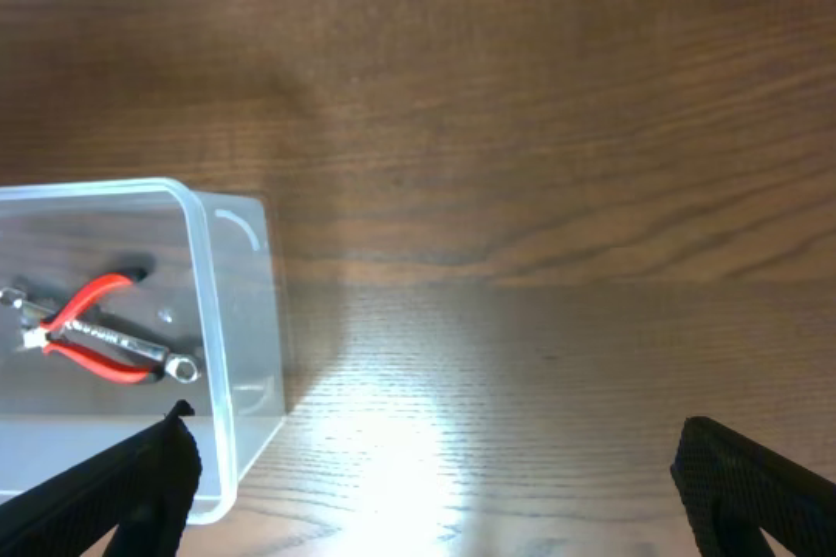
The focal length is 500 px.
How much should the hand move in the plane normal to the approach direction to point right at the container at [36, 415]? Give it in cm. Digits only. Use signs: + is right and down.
[-31.2, 19.0]
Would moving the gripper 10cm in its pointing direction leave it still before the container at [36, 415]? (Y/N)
Y.
